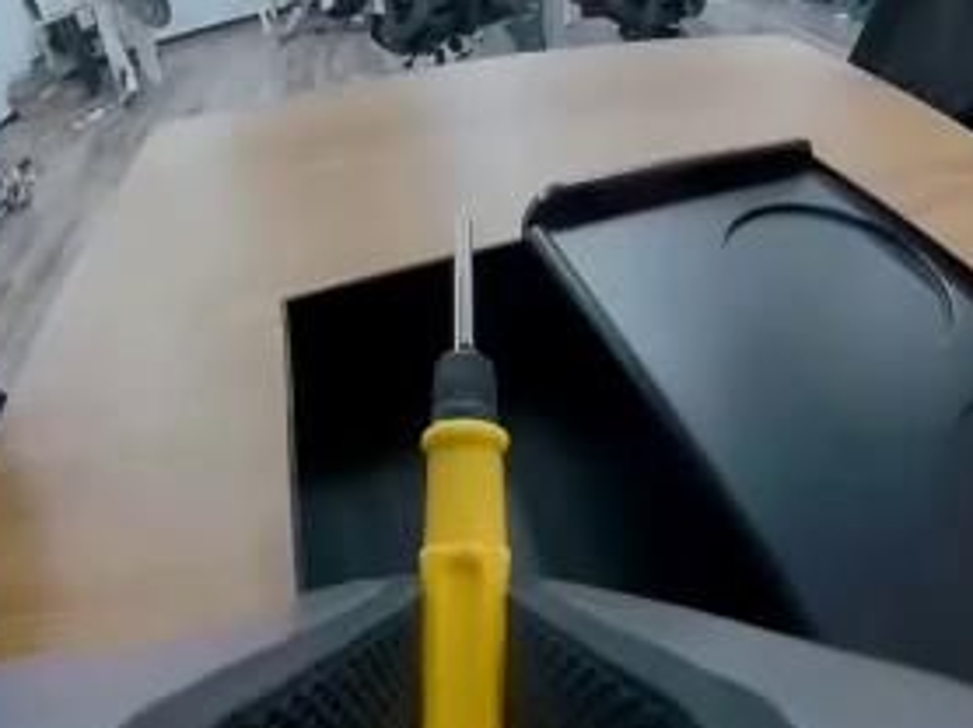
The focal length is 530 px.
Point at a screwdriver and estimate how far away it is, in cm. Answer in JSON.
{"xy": [463, 582], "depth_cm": 10.8}
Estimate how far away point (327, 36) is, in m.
3.794
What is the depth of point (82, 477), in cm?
20.4
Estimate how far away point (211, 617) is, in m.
0.160
